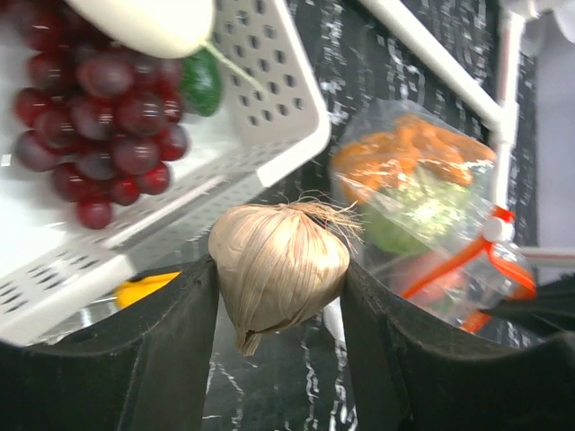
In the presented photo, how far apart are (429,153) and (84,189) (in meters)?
0.244

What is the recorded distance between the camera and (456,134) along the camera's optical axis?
0.325 m

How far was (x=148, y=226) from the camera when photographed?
183mm

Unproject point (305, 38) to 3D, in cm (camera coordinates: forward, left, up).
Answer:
(34.3, -1.5, 15.6)

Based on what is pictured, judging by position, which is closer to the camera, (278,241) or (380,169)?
(278,241)

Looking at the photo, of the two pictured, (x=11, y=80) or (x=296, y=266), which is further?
(x=11, y=80)

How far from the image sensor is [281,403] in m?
0.316

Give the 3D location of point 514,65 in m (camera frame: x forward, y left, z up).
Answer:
(0.574, -0.336, 0.222)

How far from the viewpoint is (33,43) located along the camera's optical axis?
17.1 centimetres

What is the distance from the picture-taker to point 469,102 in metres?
0.509

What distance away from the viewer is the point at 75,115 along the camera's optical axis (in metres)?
0.172

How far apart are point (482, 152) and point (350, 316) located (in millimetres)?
251

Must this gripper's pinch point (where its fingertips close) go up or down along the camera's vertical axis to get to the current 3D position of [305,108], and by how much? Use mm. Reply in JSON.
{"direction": "up", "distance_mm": 85}

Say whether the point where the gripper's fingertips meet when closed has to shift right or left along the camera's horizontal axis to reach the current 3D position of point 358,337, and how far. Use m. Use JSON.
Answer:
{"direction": "right", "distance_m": 0.022}

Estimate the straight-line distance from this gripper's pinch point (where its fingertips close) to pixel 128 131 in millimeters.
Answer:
95

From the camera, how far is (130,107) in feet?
0.556

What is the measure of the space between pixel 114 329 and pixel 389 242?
0.825 ft

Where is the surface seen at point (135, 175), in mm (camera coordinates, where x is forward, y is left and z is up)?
(195, 77, 20)

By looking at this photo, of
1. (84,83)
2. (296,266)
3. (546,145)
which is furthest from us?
(546,145)

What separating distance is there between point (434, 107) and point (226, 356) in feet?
1.250

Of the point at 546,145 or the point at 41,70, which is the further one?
the point at 546,145

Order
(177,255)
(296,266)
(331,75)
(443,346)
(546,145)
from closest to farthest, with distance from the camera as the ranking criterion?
1. (443,346)
2. (296,266)
3. (177,255)
4. (331,75)
5. (546,145)

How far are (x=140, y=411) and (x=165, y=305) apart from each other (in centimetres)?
3.3

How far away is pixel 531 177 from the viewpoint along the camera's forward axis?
0.681 meters

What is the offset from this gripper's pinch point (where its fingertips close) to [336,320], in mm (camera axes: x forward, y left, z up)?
(207, -48, -77)

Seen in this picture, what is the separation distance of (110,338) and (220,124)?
0.227m

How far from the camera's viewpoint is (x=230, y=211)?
0.434 feet
